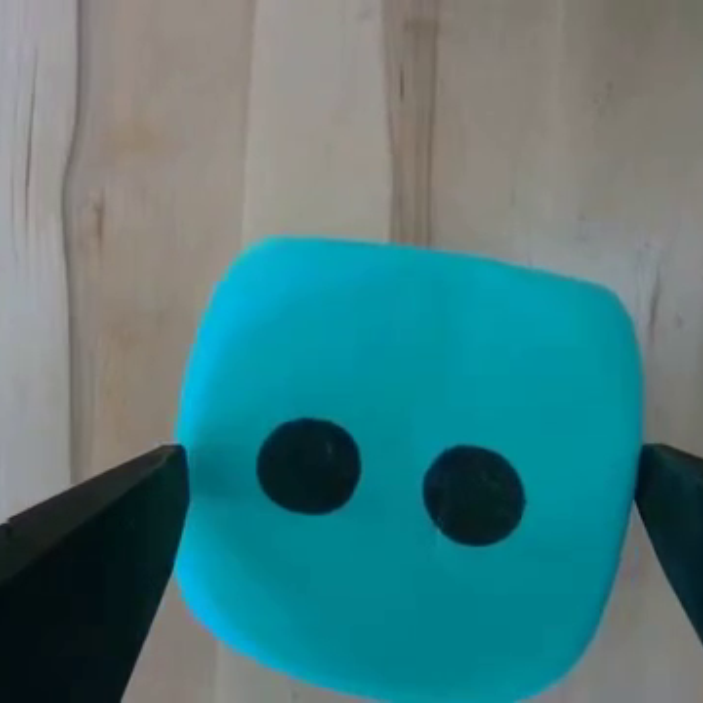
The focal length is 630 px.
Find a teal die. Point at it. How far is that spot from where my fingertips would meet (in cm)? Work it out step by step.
Where the fingertips would meet: pixel (417, 468), depth ≈ 11.0 cm
Teal die: pixel (413, 401), depth ≈ 10.9 cm
Forward = object depth − fingertip depth = 10.9 − 11.0 = -0.1 cm
Right of the fingertips ≈ -0.1 cm
Down from the fingertips ≈ -1.2 cm
Straight-line distance = √(forward² + right² + down²) = √((-0.1)² + (-0.1)² + (-1.2)²) = 1.2 cm
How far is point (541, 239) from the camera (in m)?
0.18
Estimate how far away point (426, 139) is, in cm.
18.0
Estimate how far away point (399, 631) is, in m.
0.11
